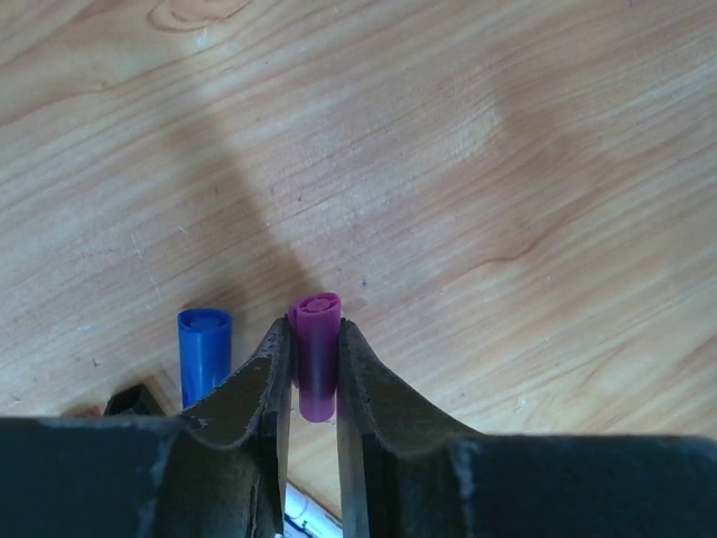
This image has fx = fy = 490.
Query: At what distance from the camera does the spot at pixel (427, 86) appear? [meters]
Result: 0.142
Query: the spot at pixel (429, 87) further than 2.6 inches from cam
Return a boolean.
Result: true
